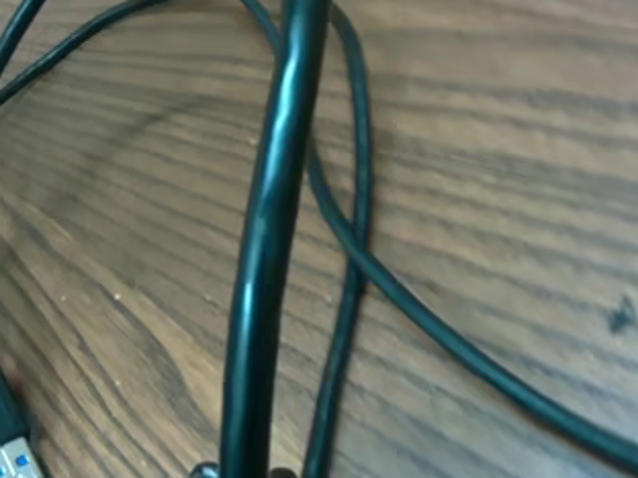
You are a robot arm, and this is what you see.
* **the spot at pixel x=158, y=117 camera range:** 21.6 cm.
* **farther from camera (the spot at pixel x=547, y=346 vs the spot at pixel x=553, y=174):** The spot at pixel x=553, y=174.
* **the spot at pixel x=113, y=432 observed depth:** 15.5 cm.
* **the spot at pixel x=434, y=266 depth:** 15.1 cm.
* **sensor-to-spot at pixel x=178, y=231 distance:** 18.4 cm.
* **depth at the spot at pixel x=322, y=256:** 16.3 cm.
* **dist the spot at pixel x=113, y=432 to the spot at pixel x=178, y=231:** 5.8 cm.
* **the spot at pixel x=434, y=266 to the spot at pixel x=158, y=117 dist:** 11.2 cm.
